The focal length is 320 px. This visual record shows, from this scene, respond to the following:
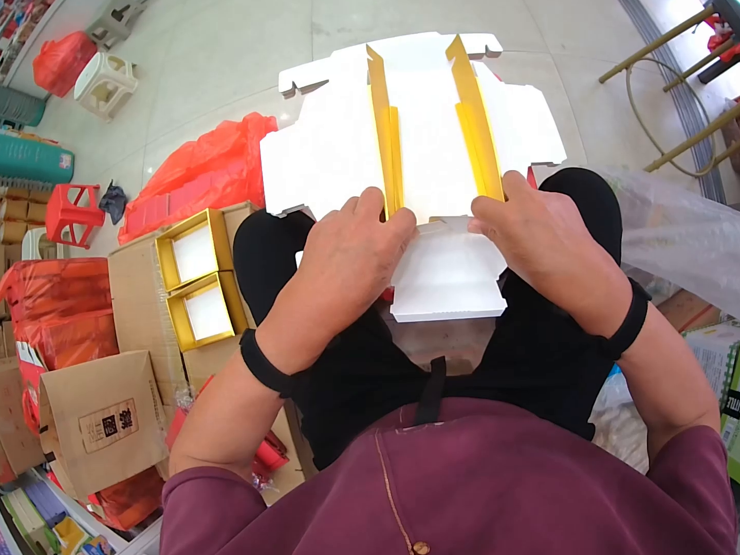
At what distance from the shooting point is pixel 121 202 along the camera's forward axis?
0.994 meters

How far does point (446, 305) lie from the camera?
0.309 meters

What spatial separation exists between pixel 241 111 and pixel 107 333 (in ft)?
2.607

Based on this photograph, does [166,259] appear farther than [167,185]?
No

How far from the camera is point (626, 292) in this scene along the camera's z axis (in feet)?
0.612

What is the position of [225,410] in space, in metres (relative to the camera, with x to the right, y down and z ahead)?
(-0.132, 0.119, 0.246)

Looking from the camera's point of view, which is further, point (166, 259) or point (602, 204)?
point (166, 259)

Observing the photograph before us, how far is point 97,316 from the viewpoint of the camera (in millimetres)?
623

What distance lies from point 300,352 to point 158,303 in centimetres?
60.3

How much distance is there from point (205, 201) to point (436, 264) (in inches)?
21.67

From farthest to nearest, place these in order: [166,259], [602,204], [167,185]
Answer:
[167,185], [166,259], [602,204]

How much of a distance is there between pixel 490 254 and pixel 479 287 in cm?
4.1

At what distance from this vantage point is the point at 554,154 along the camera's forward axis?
12.51 inches

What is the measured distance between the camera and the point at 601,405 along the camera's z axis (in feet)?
1.563

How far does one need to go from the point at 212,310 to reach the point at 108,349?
40.7cm

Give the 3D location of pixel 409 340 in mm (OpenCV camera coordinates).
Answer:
(104, 167, 829)

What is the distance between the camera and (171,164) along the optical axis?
2.908 feet

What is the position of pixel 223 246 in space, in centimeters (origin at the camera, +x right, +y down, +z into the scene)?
(-27.6, -5.9, 55.0)

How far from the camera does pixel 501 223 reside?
242mm

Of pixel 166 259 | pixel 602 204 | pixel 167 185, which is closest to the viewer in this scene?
pixel 602 204

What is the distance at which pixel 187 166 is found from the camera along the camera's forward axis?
83.5 cm

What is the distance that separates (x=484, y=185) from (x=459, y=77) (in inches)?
5.37
